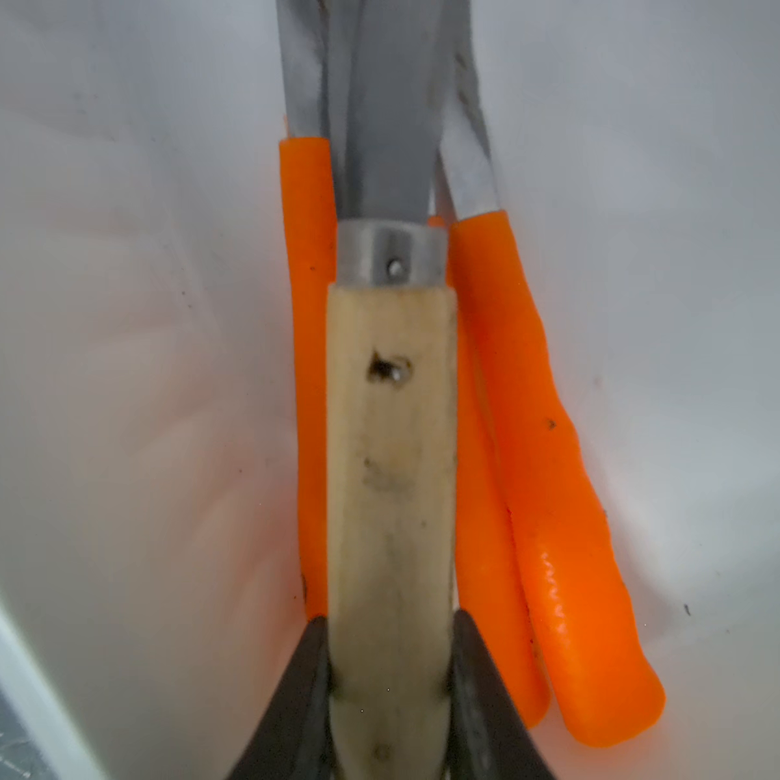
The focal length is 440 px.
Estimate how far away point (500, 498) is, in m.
0.118
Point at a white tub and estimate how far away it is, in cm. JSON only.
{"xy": [761, 164], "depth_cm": 12.0}
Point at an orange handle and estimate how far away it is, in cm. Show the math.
Pixel: (610, 691)
Edge pixels: (455, 224), (624, 739)
Apparent span = √((624 - 455)² + (739 - 224)²) = 542 px
Physical span ≈ 14.4 cm
Distance = focal length × physical span / apparent span = 440 × 14.4 / 542 = 11.7 cm
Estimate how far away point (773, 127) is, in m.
0.118
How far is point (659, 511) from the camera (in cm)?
14.1
